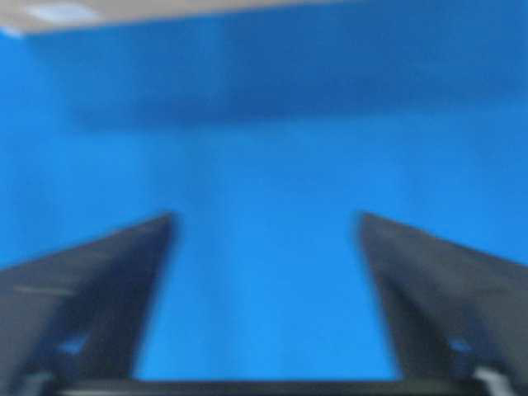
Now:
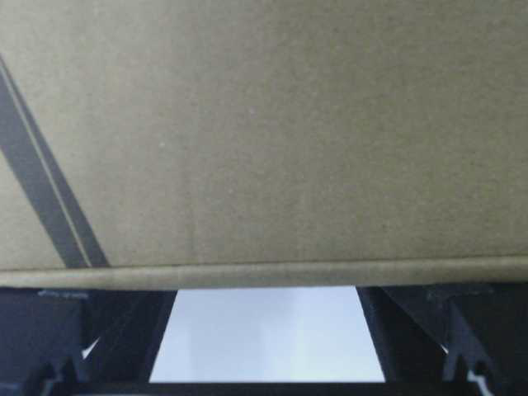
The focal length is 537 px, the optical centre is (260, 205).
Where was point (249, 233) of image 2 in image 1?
out of view
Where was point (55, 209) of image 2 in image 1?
out of view
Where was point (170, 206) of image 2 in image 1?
out of view
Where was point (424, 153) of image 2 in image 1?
out of view
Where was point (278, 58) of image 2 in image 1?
out of view
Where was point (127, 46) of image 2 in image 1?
out of view
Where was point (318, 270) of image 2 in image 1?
out of view
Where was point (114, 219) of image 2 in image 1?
out of view
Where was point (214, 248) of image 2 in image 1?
out of view
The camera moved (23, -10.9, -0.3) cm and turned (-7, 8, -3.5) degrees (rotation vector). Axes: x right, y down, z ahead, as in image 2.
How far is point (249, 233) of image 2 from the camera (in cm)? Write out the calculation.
In image 1: out of view, so can't triangulate
Estimated depth: about 9.1 cm
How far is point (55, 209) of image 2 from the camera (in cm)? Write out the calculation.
In image 1: out of view, so can't triangulate
Estimated depth: about 9.0 cm
